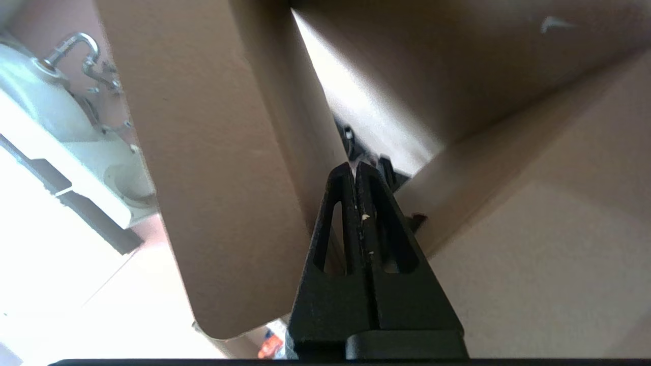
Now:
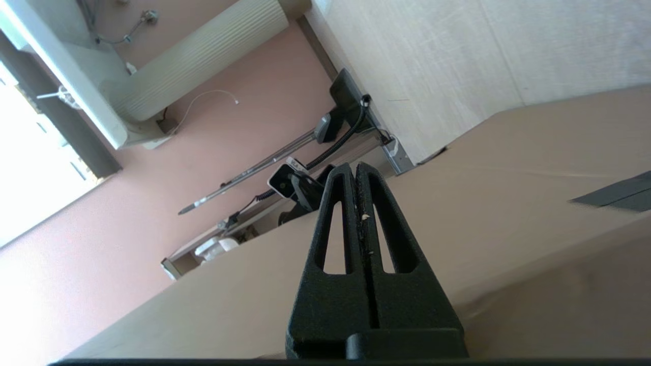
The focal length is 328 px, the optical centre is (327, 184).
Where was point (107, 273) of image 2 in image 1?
[146, 344]
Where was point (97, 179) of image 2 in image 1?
[122, 255]
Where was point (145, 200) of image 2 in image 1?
[168, 266]
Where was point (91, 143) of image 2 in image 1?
[111, 223]
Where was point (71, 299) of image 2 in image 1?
out of view
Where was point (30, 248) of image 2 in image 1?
[75, 331]
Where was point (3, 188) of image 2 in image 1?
[45, 280]
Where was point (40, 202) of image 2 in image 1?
[77, 287]
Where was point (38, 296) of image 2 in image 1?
out of view
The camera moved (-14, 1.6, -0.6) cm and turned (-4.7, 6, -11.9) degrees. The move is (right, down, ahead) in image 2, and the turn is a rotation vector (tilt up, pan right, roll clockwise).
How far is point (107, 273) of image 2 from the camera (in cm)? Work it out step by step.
In image 1: (146, 344)
Lens distortion: small
Without the rotation = (146, 344) rotated by (4.7, -6, 11.9) degrees = (77, 277)
Disparity in x = 77 - 107 = -30 px
Pixels from centre = 77 - 327 = -250 px
Depth = (focal length · move right - pixels from centre · move ahead) / disparity = (328 · (-14) - (-250) · (-0.6)) / (-30) = (-4592 - 150) / (-30) = -4742 / (-30) = 158.1 cm
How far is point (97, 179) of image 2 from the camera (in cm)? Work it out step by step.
In image 1: (122, 255)
Lens distortion: small
Without the rotation = (122, 255) rotated by (4.7, -6, 11.9) degrees = (65, 182)
Disparity in x = 65 - 97 = -32 px
Pixels from centre = 65 - 327 = -262 px
Depth = (focal length · move right - pixels from centre · move ahead) / disparity = (328 · (-14) - (-262) · (-0.6)) / (-32) = (-4592 - 157.2) / (-32) = -4749.2 / (-32) = 148.4 cm
